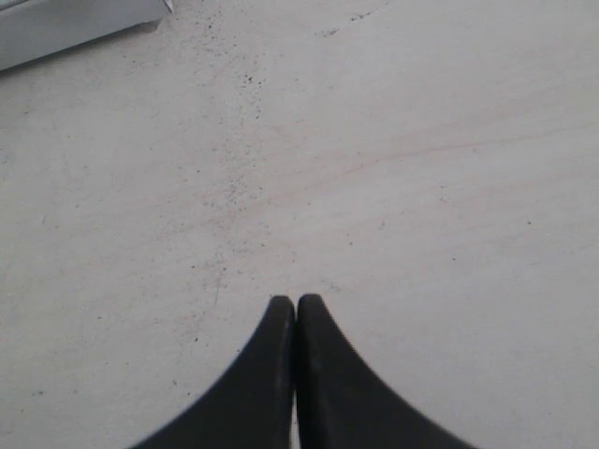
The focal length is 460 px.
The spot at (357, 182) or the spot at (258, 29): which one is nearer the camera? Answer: the spot at (357, 182)
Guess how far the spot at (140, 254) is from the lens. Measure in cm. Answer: 20.4cm
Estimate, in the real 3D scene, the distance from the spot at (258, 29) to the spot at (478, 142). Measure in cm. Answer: 11.8cm
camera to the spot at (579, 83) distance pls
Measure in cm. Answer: 19.0cm
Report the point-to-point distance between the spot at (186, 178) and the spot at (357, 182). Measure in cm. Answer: 7.8cm
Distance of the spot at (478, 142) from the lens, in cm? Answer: 19.1cm
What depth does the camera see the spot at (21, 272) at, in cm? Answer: 21.3cm
